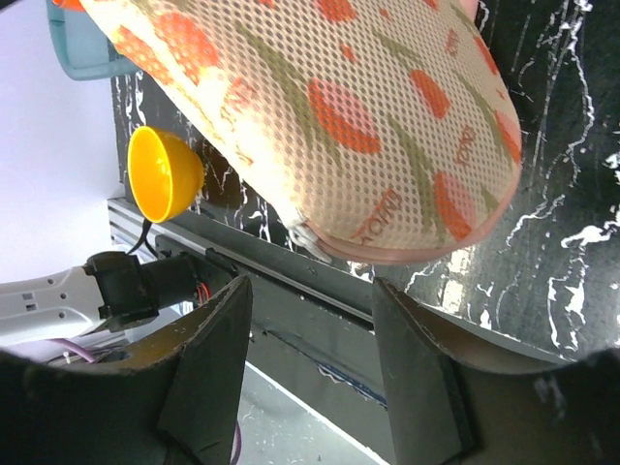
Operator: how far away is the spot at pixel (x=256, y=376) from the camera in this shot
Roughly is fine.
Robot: approx. 0.46m
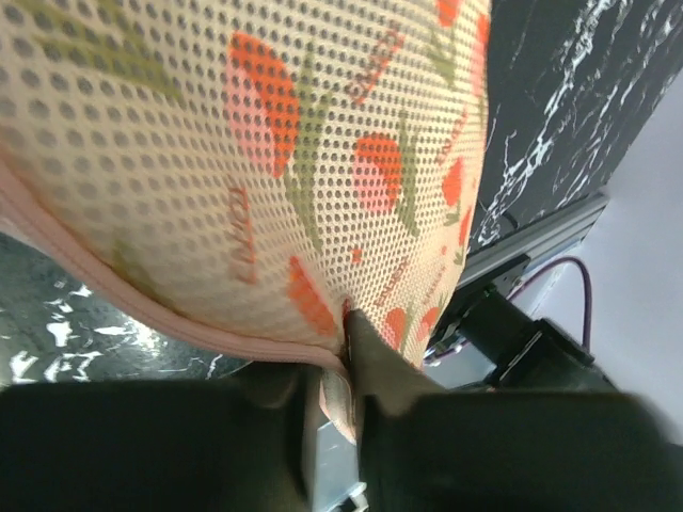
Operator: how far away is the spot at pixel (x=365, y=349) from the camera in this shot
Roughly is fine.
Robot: approx. 0.10m
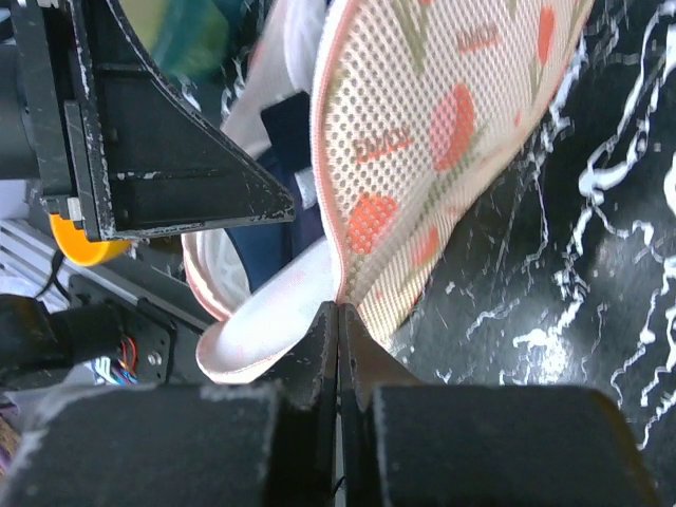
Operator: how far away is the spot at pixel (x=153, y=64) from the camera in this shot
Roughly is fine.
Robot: approx. 0.15m
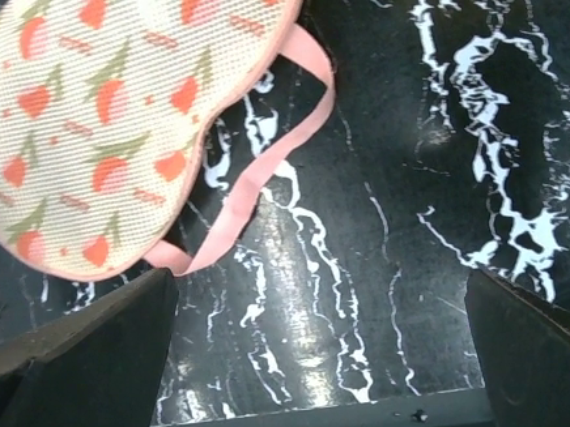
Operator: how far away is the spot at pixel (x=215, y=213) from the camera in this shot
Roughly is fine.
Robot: approx. 0.37m
